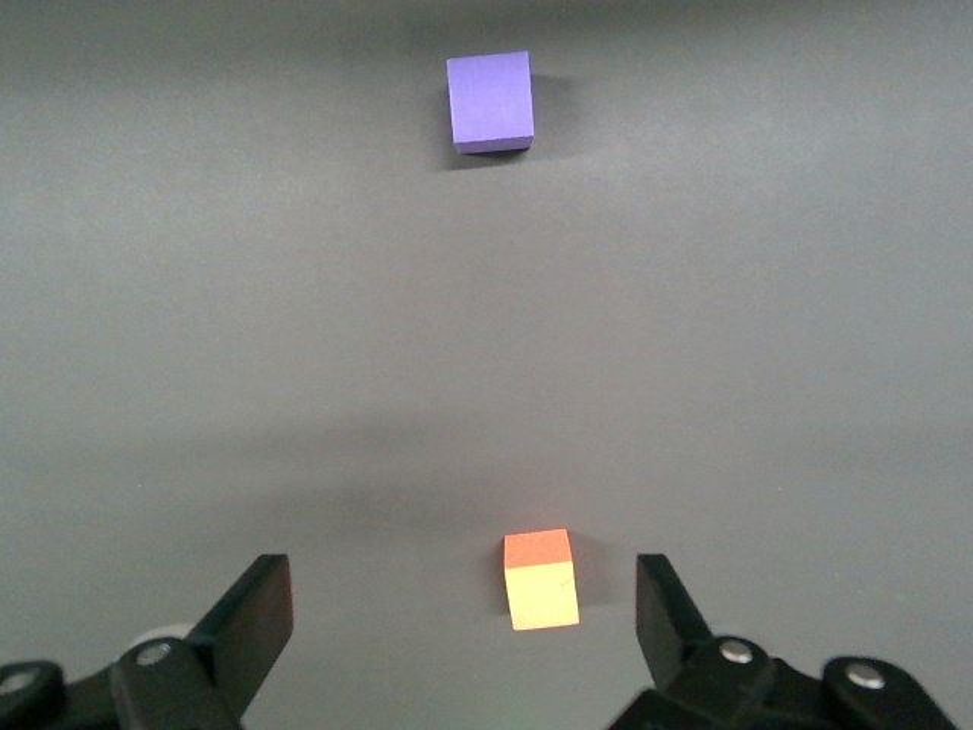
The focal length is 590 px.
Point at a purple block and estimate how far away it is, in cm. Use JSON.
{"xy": [491, 105], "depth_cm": 43.6}
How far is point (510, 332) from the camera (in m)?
0.524
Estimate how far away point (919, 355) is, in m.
0.519
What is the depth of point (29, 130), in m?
0.498
